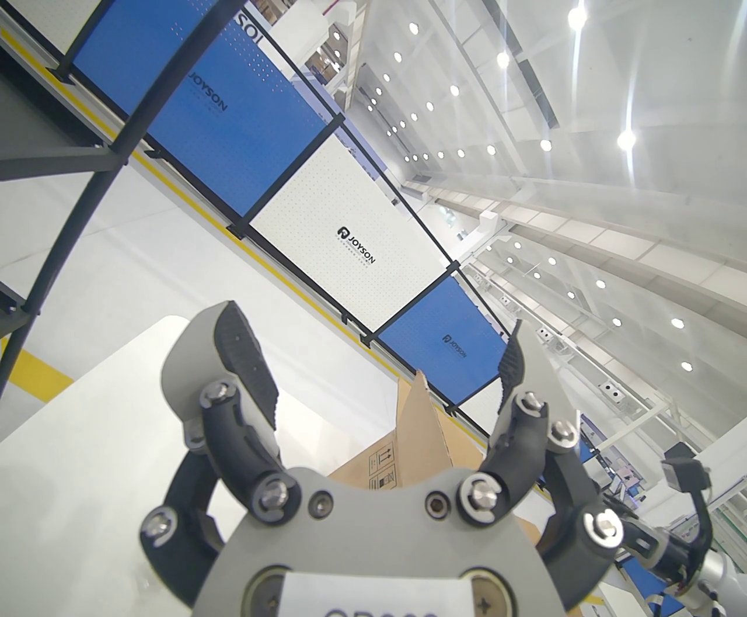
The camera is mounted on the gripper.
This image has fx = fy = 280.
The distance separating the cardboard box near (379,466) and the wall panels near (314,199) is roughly 2.06 m.
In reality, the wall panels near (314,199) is 0.91 m wide.
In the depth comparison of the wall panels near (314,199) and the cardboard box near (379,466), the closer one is the cardboard box.
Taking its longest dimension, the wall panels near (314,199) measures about 1.42 m.
